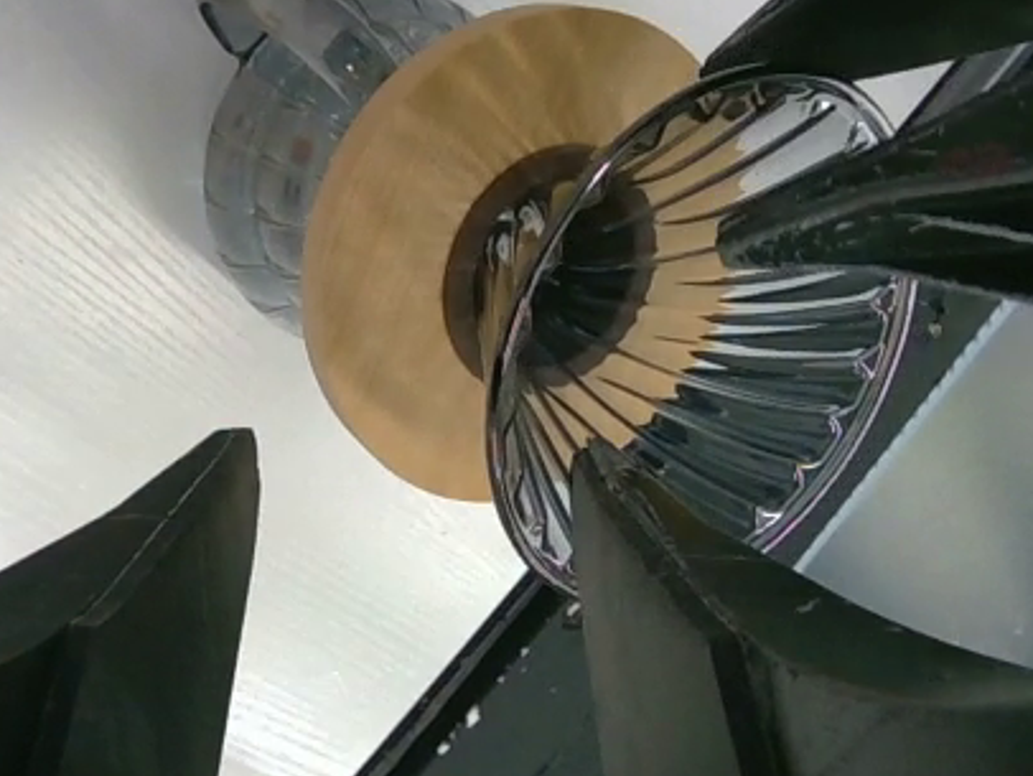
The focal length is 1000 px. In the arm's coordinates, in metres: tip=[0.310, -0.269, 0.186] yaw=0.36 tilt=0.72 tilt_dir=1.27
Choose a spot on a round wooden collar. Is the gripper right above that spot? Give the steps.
Round wooden collar: pixel (403, 286)
Spot straight below the gripper: (141, 241)
Error right in the image ≈ 0.033 m
Error up in the image ≈ 0.008 m, after correcting for the viewing angle (in raw pixels, the point is below the landing spot)
Image right, in the arm's axes = (cos(yaw), sin(yaw)) = (cos(0.36), sin(0.36)) = (0.936, 0.352)
Image up, in the arm's axes = (-sin(yaw), cos(yaw)) = (-0.352, 0.936)
Move = error right × image right + error up × image up = 0.033 × (0.936, 0.352) + 0.008 × (-0.352, 0.936) = (0.028, 0.019) m
New position = tip + move = (0.310, -0.269) + (0.028, 0.019) = (0.338, -0.250) m
Length of the move = √(0.028² + 0.019²) = 0.034 m
Lined up (within 0.02 m)? 0.034 ≥ 0.02, so no
